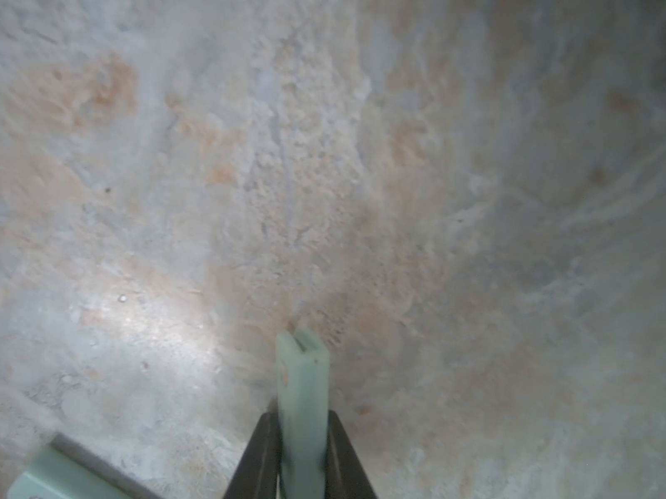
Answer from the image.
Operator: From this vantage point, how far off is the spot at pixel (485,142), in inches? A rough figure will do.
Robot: I'd say 3 inches.
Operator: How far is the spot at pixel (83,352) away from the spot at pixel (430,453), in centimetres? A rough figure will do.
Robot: About 13 centimetres apart.
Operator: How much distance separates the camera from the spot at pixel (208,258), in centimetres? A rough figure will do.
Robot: Around 8 centimetres.
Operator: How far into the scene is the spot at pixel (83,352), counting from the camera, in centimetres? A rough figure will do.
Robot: Close to 8 centimetres.
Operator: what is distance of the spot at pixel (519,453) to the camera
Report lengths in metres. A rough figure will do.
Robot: Close to 0.11 metres.
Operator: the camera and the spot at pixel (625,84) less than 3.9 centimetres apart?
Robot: no
